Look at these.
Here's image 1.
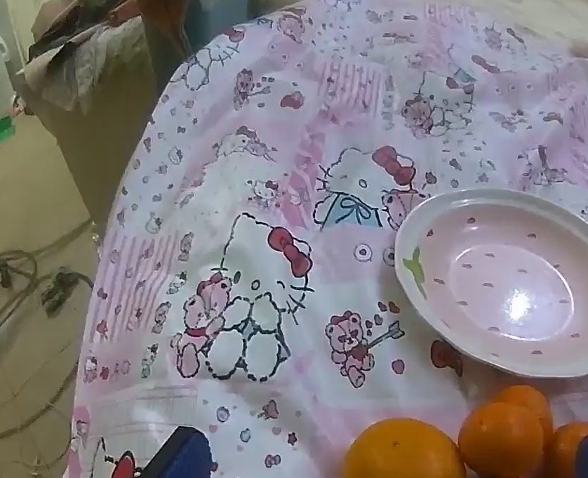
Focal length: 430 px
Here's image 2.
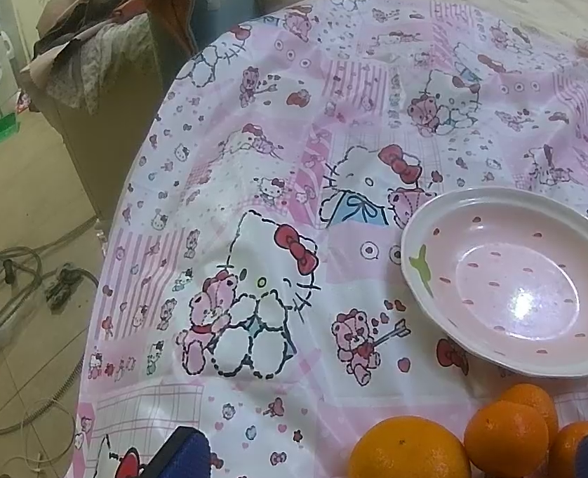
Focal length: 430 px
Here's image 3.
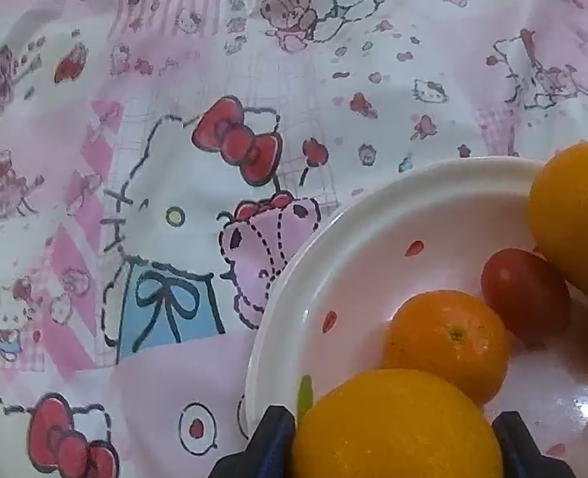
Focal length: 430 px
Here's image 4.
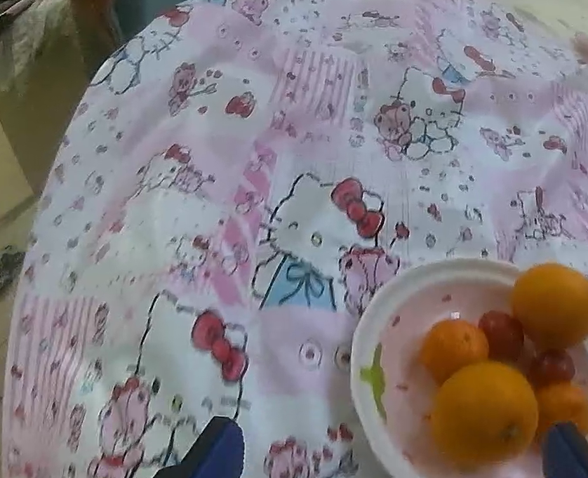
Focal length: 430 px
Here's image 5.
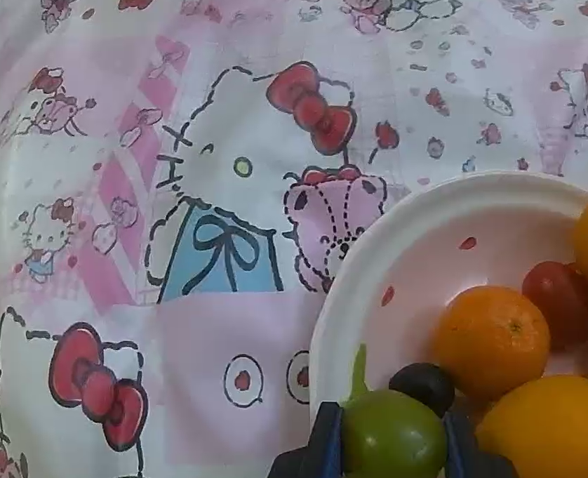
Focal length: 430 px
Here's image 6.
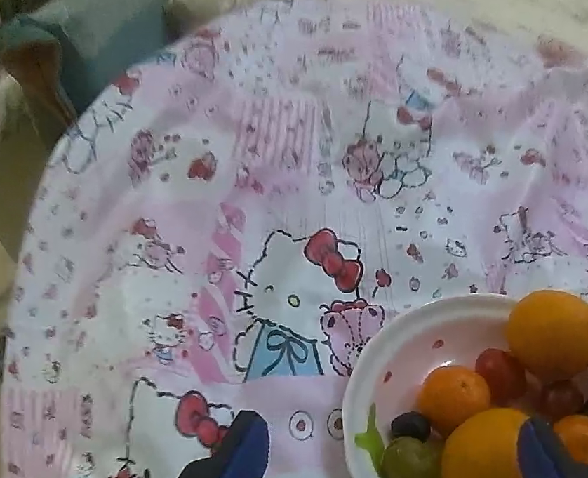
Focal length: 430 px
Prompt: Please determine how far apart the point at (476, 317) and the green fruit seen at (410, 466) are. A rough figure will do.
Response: 12 cm.

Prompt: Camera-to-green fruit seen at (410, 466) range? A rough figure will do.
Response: 20 cm.

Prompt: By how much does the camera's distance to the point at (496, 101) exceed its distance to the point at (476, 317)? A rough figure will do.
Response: 16 cm.

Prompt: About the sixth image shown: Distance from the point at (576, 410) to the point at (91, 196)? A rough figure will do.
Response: 41 cm.

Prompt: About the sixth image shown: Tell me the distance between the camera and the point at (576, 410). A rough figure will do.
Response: 21 cm.

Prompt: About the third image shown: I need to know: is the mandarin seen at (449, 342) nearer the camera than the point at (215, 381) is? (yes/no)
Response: Yes.

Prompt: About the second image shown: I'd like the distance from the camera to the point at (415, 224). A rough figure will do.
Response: 33 cm.

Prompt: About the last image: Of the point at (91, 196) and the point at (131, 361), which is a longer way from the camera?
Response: The point at (91, 196).

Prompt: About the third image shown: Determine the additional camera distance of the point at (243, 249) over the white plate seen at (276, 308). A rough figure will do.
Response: 3 cm.

